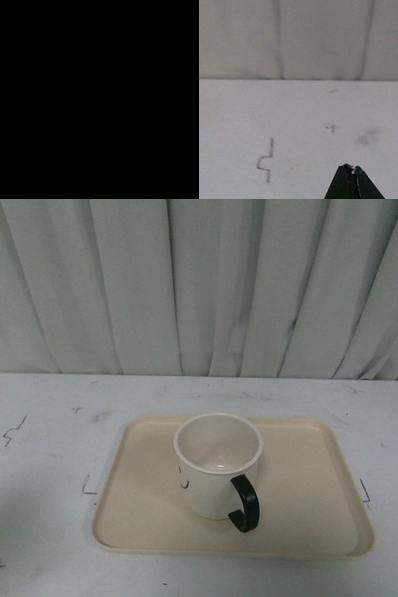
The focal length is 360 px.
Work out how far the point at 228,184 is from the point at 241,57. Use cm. 19.7 cm.
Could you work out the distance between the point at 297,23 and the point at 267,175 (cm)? 19.9 cm.
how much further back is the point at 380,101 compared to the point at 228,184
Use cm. 11.2 cm.
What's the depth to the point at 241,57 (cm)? 52.0 cm.
